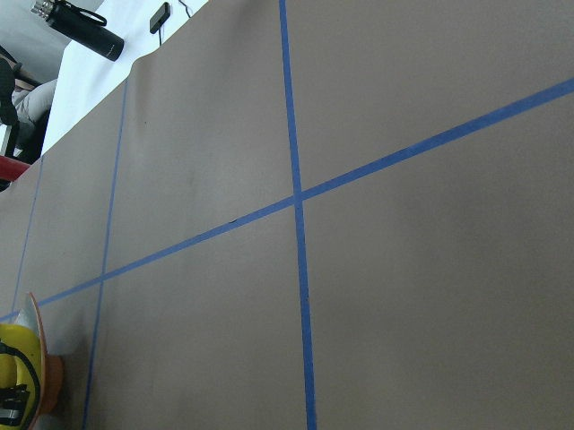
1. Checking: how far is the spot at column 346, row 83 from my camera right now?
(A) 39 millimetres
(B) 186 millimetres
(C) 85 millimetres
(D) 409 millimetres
(D)
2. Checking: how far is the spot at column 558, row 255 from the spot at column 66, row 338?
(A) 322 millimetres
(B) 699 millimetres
(B)
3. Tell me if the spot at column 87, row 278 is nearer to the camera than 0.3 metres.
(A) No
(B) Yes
(A)
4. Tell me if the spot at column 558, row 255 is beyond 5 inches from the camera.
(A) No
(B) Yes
(B)
